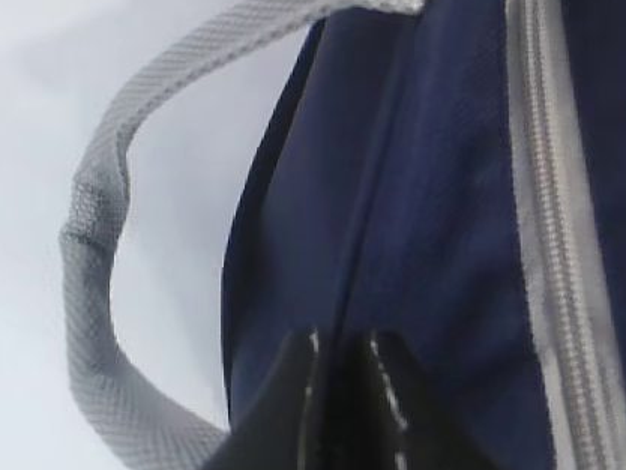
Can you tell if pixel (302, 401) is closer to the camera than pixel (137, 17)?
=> yes
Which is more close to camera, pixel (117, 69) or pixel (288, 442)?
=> pixel (288, 442)
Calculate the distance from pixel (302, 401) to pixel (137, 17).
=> 30.8 centimetres
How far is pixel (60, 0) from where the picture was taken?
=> 36.6 centimetres
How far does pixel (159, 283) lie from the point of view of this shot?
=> 33.1 centimetres
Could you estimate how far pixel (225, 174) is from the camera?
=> 34.1 centimetres
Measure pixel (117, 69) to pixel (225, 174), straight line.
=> 7.6 centimetres
